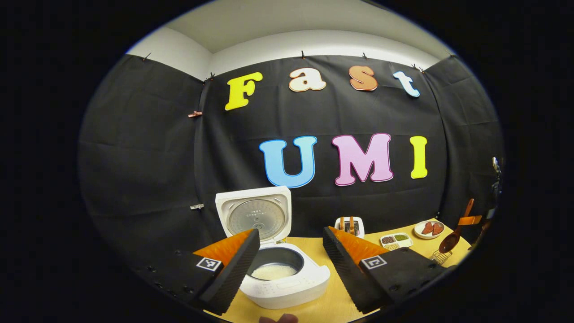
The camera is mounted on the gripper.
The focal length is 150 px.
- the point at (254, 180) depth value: 831 mm
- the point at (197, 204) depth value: 826 mm
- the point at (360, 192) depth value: 708 mm
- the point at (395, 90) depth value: 623 mm
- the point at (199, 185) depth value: 858 mm
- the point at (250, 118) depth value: 839 mm
